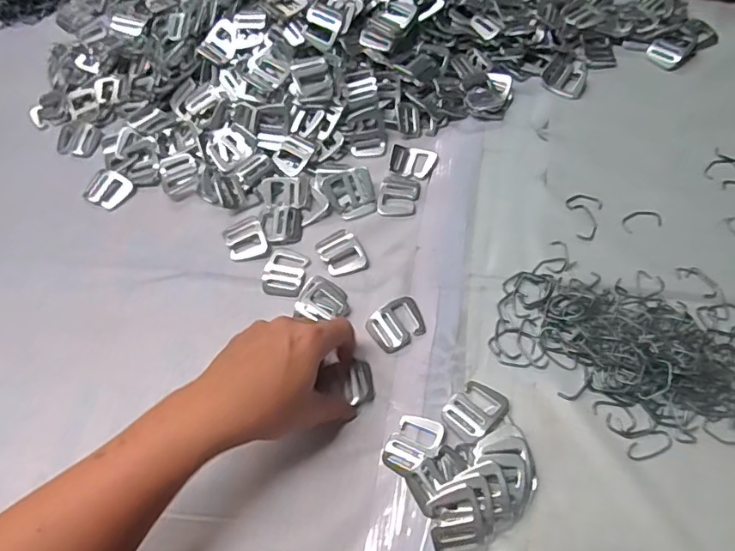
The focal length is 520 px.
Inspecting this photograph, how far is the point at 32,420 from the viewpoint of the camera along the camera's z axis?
1.398 feet

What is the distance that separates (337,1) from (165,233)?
0.940ft

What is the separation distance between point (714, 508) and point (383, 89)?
1.467ft

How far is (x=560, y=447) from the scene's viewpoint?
0.375m

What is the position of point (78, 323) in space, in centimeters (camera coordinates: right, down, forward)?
(-25.1, 4.1, 46.3)

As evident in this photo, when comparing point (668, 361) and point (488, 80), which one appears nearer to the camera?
point (668, 361)

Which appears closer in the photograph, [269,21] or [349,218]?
[349,218]

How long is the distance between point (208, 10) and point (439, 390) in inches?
18.18

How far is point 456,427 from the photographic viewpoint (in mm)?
387

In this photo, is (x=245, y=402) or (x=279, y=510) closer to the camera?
(x=245, y=402)

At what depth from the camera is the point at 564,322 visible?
0.419 metres

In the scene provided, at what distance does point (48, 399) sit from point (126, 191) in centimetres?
20.6

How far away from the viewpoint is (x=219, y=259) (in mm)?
475

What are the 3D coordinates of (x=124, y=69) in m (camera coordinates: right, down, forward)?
(-0.264, -0.225, 0.578)

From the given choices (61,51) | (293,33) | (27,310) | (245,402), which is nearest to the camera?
(245,402)

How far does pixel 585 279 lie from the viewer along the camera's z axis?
434 millimetres

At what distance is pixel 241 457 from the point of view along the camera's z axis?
39.5 centimetres

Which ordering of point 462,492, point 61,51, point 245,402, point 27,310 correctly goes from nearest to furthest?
point 245,402 < point 462,492 < point 27,310 < point 61,51

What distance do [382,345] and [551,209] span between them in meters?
0.200

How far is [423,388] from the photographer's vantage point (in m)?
0.406

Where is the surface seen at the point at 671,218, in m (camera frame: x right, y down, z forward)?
(0.270, -0.051, 0.458)

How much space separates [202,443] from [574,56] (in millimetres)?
520

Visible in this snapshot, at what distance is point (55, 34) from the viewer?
650mm
